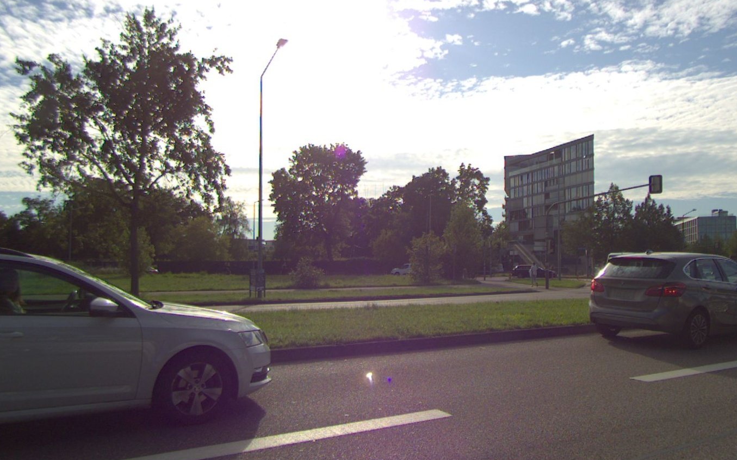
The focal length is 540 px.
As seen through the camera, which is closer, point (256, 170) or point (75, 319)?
point (75, 319)

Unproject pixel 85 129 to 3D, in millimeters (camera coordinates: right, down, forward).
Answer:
(-10676, -3651, 20289)

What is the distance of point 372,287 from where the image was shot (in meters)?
27.6

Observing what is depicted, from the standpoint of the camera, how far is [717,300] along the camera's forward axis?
30.5 feet

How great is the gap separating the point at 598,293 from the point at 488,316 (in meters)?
2.02

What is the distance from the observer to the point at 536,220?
36.1 metres

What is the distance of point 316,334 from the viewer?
8053mm

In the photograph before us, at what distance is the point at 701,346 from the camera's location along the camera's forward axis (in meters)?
8.65

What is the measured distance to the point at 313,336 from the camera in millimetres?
7972

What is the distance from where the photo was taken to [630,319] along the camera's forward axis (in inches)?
356

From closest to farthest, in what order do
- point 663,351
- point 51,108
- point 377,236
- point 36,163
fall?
point 663,351, point 51,108, point 36,163, point 377,236

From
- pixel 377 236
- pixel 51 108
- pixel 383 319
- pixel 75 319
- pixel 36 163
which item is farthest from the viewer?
pixel 377 236

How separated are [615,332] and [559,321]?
1.03 metres

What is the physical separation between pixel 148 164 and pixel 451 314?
55.2ft

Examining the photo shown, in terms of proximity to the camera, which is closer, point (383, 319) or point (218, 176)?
point (383, 319)

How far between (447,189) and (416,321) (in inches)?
2728

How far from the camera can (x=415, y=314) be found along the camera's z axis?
10.4m

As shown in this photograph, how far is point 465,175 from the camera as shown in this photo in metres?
77.5

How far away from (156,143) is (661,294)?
19.6m

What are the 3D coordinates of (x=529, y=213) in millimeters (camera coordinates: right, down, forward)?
(10969, -1091, 36562)

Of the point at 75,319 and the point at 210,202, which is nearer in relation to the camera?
the point at 75,319

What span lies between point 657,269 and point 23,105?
800 inches

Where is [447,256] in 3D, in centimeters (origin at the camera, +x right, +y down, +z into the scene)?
(616, 197, 4149)
